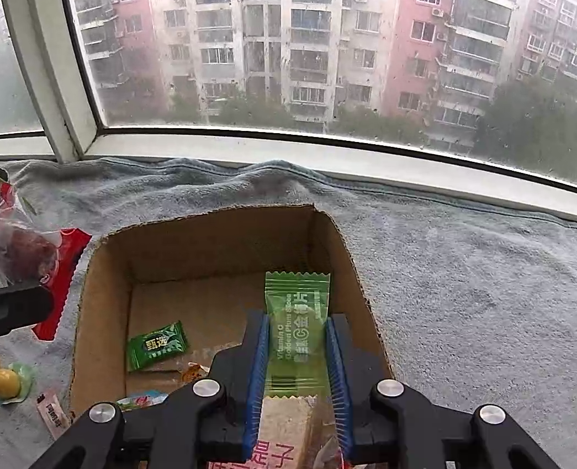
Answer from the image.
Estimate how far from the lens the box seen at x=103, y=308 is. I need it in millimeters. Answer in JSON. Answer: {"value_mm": 201}
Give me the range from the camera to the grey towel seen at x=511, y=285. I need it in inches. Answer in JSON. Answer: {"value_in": 10.1}
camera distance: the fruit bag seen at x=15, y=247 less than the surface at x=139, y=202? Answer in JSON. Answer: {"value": true}
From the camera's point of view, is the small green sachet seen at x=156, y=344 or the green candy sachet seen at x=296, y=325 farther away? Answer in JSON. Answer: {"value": "small green sachet"}
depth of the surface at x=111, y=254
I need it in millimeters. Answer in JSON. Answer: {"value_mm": 219}
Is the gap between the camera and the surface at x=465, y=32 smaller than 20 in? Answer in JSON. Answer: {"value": true}
